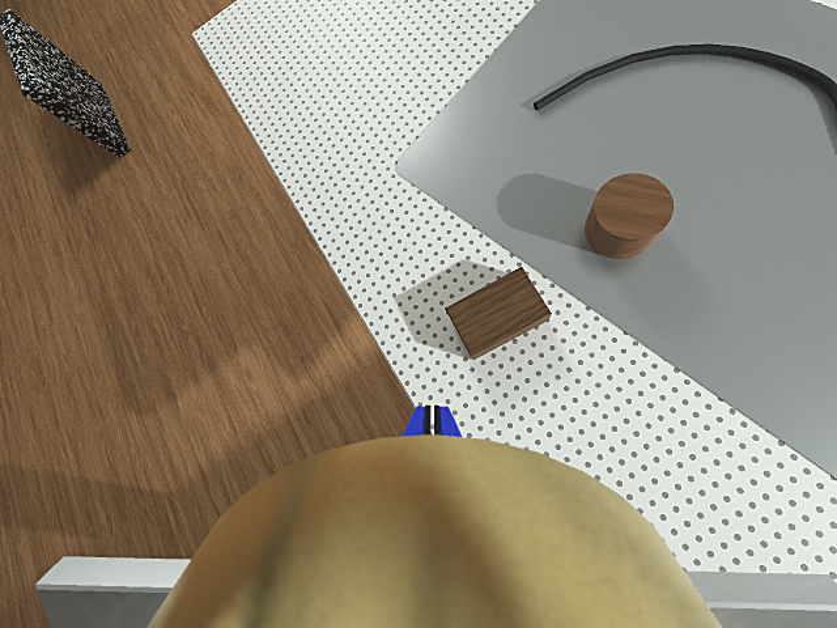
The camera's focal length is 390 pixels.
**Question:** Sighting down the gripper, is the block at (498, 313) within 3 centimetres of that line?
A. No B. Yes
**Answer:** A. No

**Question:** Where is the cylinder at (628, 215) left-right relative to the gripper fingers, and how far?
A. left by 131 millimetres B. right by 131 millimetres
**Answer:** B. right by 131 millimetres

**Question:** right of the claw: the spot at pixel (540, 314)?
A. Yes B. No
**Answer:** A. Yes

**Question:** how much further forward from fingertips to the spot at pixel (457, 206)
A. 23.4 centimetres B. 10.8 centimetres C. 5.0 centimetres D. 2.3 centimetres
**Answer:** A. 23.4 centimetres

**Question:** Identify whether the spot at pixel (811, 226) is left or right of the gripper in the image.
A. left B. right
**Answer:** B. right

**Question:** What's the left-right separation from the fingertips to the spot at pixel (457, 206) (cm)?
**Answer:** right by 2.0 centimetres

